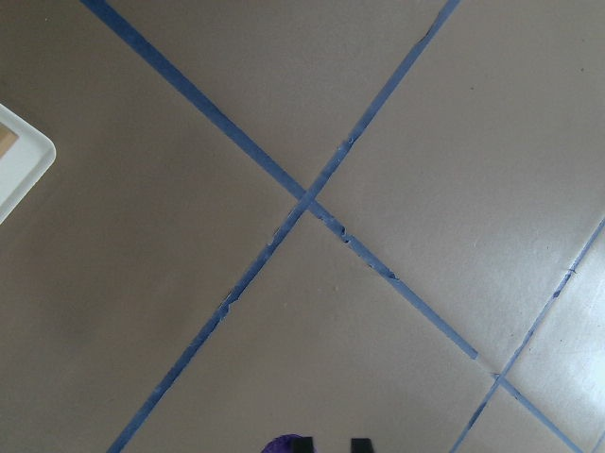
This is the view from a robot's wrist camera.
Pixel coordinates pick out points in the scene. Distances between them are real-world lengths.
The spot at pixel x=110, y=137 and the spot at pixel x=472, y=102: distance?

roughly 32.4 centimetres

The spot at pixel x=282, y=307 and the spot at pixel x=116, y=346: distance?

roughly 13.0 centimetres

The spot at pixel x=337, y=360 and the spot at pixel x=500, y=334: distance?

roughly 24.6 centimetres

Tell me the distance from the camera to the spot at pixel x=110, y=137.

roughly 27.3 centimetres

